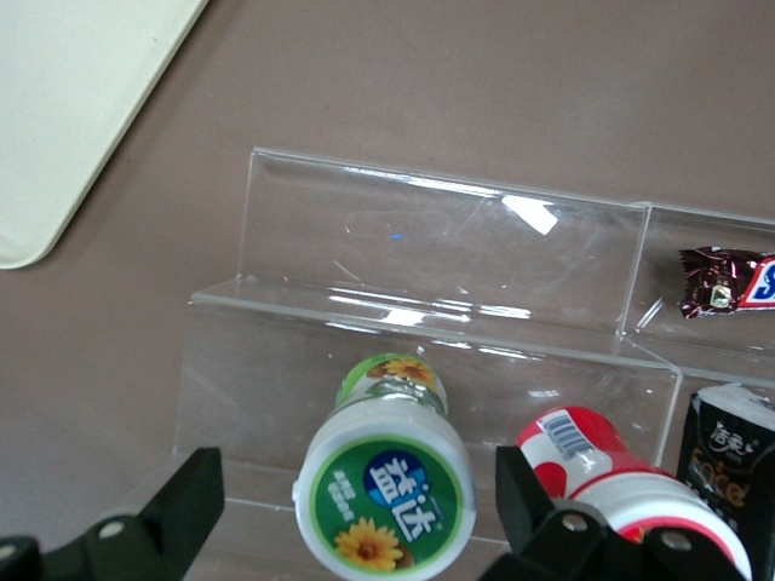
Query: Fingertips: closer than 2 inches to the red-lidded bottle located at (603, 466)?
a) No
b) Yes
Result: a
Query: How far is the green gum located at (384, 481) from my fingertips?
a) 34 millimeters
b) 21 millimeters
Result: b
